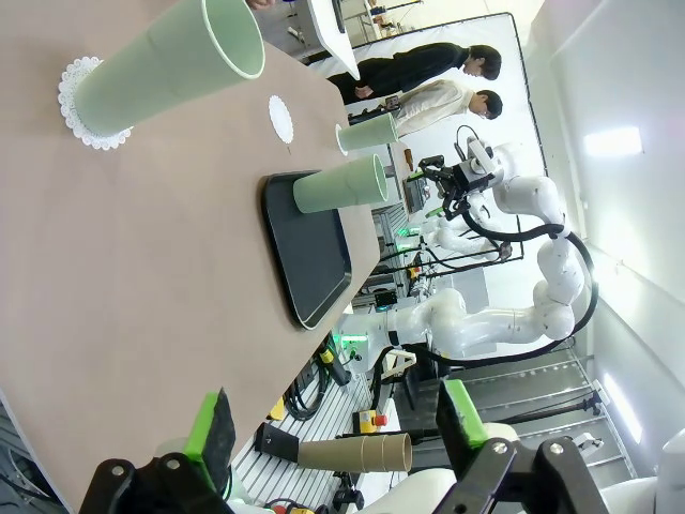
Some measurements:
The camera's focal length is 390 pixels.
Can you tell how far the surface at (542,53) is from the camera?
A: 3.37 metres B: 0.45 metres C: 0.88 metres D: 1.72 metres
A
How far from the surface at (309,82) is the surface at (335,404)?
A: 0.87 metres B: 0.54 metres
A
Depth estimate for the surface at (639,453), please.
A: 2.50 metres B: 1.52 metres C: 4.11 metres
A
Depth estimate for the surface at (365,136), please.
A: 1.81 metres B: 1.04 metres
B
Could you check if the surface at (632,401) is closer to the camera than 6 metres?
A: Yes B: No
A
